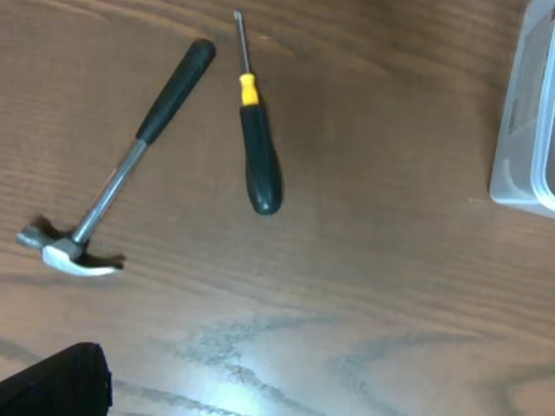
my fingertips and the shiny metal shaft at column 83, row 231: how far apart? Round it. Say it as you would aloud.
Twenty-nine centimetres
how far is the black handle at column 196, row 62 off the gripper centerline, left or right? Round it. Say it as you would aloud.
Left eleven centimetres
Estimate the straight-line distance from the gripper tips to the screwdriver. Round it. Say it as you would aloud.
Twenty-five centimetres
How far in front of the tool tip does the black handle at column 196, row 62 sit along the gripper's pointing direction, ignoring sideways offset? Round it. Say it as you would aloud.
Twenty-eight centimetres
